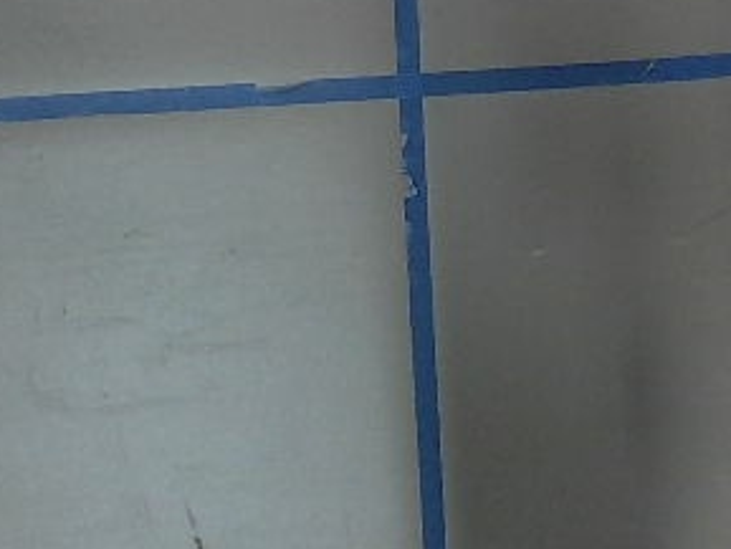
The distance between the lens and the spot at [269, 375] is 50 cm.
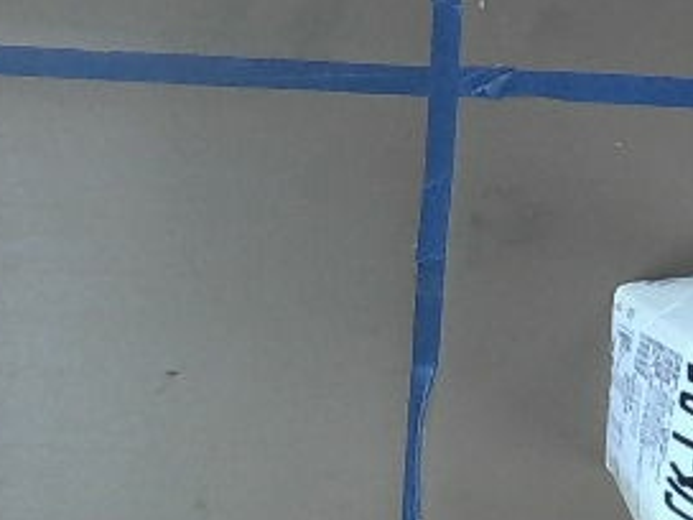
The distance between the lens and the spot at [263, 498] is 44 cm.
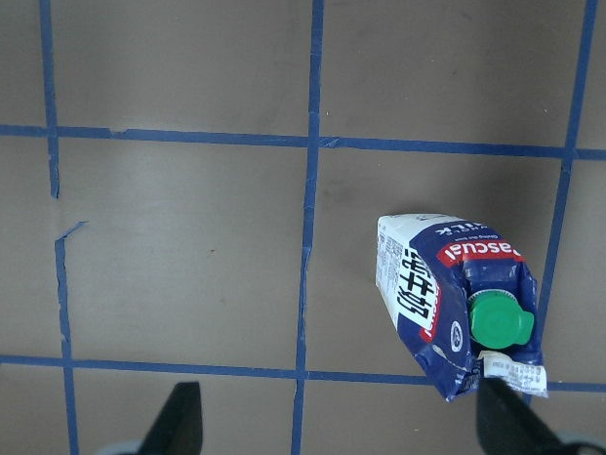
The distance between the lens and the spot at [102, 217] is 44 cm.
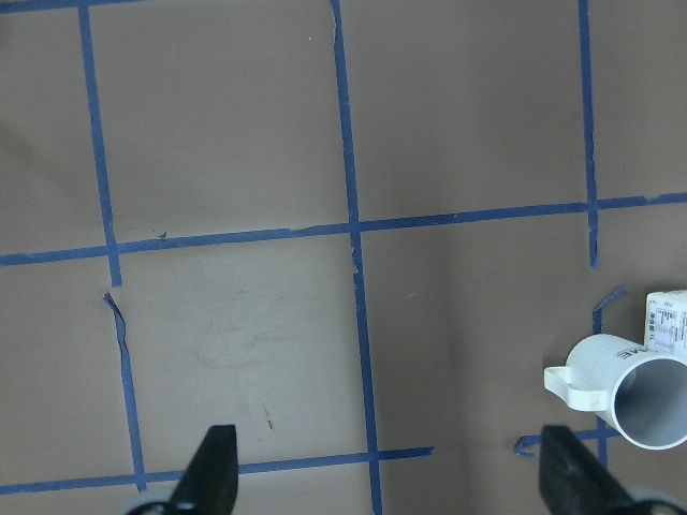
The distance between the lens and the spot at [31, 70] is 48 cm.
